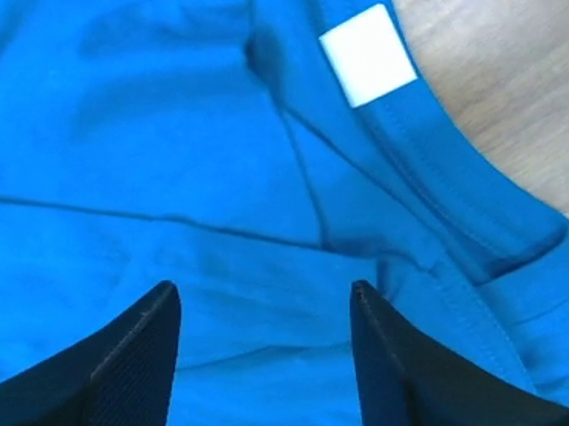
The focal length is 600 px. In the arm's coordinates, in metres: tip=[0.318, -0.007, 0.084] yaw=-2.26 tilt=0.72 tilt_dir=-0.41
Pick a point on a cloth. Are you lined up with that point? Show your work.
Cloth: pixel (109, 112)
Spot straight below the gripper: (312, 238)
Offset right in the picture ≈ -0.074 m
Offset up in the picture ≈ 0.044 m
Picture right, in the arm's axes = (cos(yaw), sin(yaw)) = (cos(-2.26), sin(-2.26)) = (-0.636, -0.772)
Picture up, in the arm's axes = (-sin(yaw), cos(yaw)) = (0.772, -0.636)
Move = offset right * picture right + offset up * picture up = -0.074 * (-0.636, -0.772) + 0.044 * (0.772, -0.636) = (0.081, 0.029) m
New position = tip + move = (0.318, -0.007) + (0.081, 0.029) = (0.399, 0.022) m
Distance to move = sqrt(0.081^2 + 0.029^2) = 0.086 m
Lined up (within 0.02 m)? 0.086 >= 0.02, so no
